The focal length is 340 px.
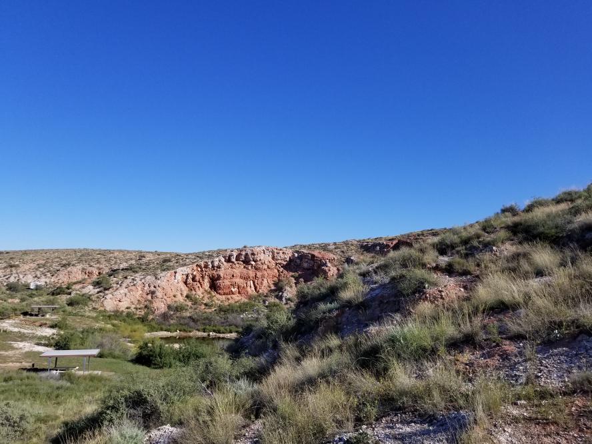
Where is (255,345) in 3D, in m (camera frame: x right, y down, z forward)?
(-1.35, 4.05, 11.16)

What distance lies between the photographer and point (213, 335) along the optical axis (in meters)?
31.5

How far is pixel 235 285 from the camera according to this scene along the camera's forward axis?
41156 millimetres

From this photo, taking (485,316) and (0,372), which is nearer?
(485,316)

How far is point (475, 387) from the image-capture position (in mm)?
3564

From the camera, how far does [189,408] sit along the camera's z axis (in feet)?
17.4

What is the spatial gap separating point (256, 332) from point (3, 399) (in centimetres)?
764

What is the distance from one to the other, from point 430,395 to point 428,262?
6.44 m

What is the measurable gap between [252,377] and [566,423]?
6.04m

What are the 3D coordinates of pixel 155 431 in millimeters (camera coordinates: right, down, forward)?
(-2188, 3243, 5258)

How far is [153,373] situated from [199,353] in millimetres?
6415

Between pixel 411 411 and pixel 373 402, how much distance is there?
0.45 m

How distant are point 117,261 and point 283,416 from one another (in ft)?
154

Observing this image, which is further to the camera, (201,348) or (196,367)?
(201,348)

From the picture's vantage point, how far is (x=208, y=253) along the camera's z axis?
161 ft

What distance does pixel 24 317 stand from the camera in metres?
25.4

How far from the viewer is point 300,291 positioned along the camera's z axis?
12852 millimetres

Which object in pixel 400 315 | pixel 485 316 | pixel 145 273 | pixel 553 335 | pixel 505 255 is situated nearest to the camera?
pixel 553 335

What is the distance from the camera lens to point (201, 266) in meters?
41.0

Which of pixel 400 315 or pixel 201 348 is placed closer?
pixel 400 315

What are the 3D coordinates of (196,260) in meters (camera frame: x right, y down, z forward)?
(-12.75, 4.90, 43.34)

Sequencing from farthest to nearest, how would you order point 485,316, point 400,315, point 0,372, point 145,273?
point 145,273 → point 0,372 → point 400,315 → point 485,316

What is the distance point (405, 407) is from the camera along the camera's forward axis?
144 inches
